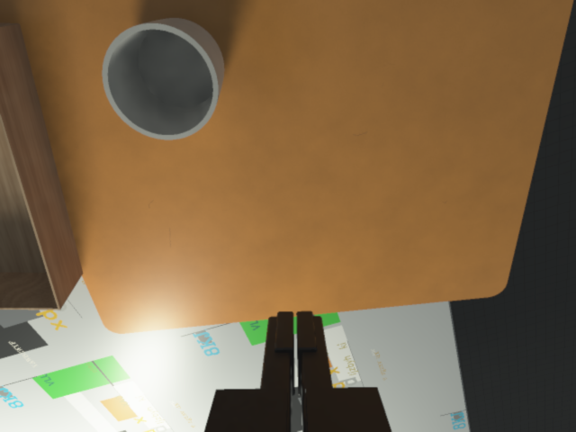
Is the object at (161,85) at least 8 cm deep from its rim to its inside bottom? No
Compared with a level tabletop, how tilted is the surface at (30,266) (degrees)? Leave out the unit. 0
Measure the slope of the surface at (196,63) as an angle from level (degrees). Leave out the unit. 0
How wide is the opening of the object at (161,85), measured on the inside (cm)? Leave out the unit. 6
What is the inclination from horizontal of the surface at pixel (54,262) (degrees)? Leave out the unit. 90
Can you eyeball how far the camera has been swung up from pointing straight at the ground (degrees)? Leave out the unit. 30
